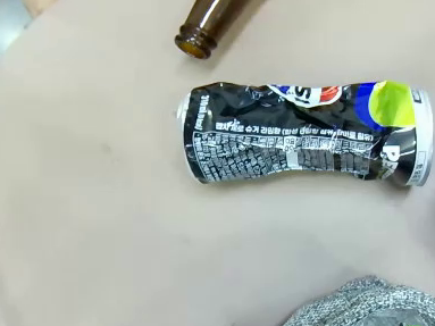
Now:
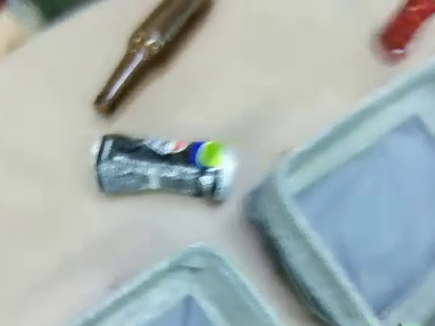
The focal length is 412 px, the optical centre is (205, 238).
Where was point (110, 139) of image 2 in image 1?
[206, 93]
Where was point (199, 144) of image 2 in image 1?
[368, 87]
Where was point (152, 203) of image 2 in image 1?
[289, 196]
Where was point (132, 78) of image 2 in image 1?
out of view
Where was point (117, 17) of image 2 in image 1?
out of view
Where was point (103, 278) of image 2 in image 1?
out of view
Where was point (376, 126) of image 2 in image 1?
out of view
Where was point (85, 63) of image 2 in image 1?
out of view
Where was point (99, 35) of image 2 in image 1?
out of view
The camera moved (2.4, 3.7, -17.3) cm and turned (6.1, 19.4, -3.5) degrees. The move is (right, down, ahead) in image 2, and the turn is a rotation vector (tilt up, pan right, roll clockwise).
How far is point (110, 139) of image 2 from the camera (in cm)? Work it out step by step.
Match in image 1: (206, 93)
Lens distortion: too large to triangulate
Depth by eye ≈ 37.9 cm
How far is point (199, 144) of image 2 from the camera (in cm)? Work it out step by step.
Match in image 1: (368, 87)
Lens distortion: too large to triangulate
Depth by eye ≈ 39.5 cm
